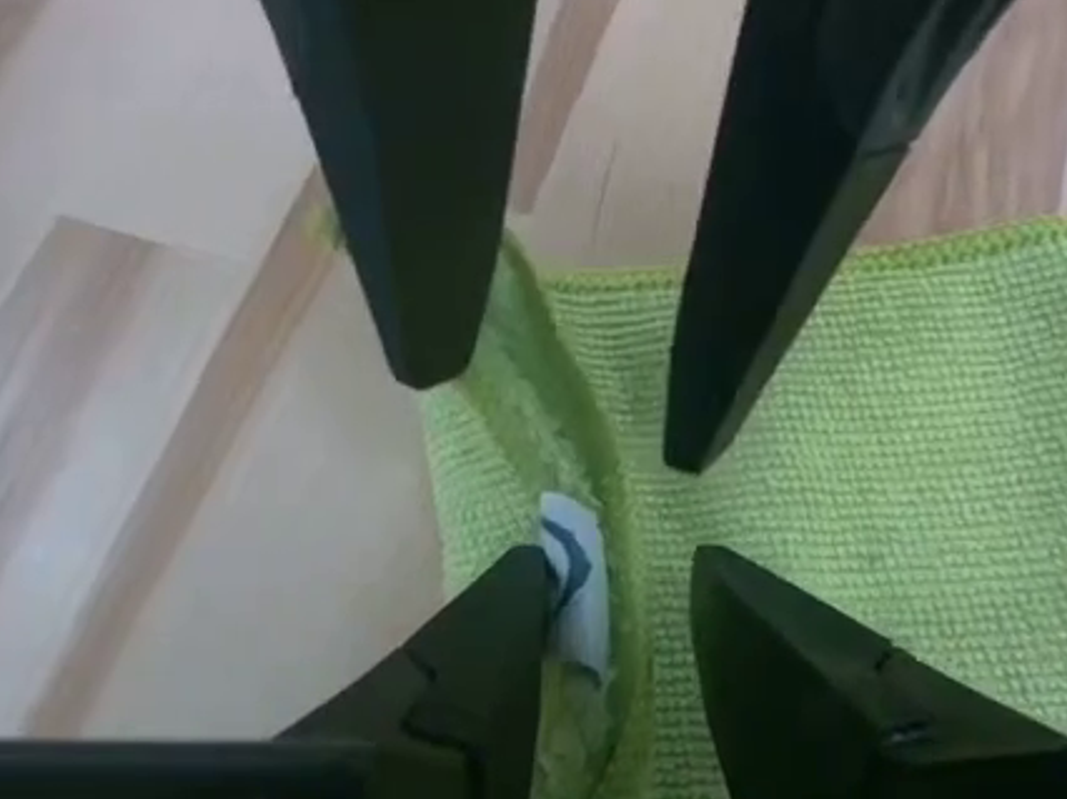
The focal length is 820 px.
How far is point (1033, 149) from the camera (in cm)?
15.0
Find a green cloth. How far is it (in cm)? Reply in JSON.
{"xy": [1028, 467], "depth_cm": 12.9}
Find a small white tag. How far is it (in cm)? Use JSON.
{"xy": [572, 532], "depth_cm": 12.0}
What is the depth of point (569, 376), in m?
0.136
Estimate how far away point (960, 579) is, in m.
0.124
